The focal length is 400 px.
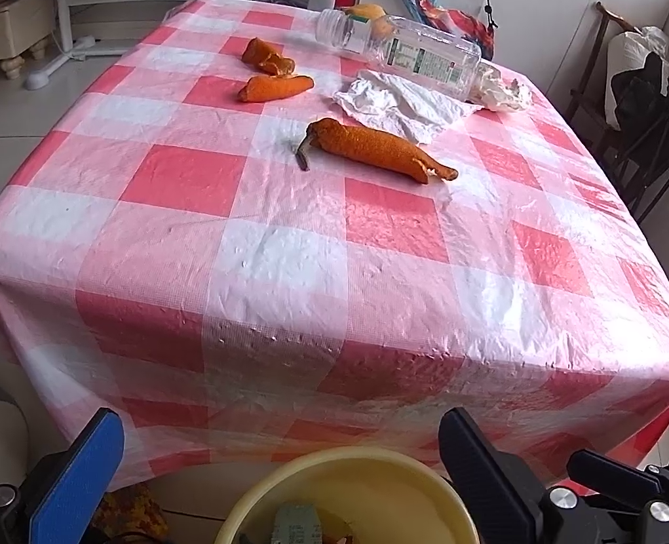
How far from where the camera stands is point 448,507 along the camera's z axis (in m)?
0.286

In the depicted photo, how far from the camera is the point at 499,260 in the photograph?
0.217m

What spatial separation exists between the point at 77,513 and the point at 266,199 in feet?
0.533

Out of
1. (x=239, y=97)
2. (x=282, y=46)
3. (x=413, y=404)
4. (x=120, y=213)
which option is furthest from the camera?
(x=282, y=46)

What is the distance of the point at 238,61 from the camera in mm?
311

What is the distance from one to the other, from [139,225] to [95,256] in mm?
25

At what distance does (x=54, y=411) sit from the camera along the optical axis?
19.7 centimetres

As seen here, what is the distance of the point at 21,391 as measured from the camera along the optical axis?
1.472ft

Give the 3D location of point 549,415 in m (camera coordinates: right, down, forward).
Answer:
(0.147, 0.091, 0.230)

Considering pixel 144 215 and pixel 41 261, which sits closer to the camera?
pixel 41 261

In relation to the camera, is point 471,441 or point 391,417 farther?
point 391,417

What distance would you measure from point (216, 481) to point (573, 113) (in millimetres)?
1647

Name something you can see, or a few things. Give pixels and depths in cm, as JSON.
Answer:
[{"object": "plastic bottle", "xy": [406, 48], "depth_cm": 32.8}, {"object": "yellow bin", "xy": [445, 537], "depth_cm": 29.2}]

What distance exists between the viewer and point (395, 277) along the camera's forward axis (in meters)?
0.185

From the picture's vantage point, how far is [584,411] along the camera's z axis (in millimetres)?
231

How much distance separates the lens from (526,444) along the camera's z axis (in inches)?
11.41

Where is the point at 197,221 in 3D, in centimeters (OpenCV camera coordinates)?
(-6.2, -2.4, 17.6)

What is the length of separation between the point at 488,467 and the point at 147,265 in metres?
0.142
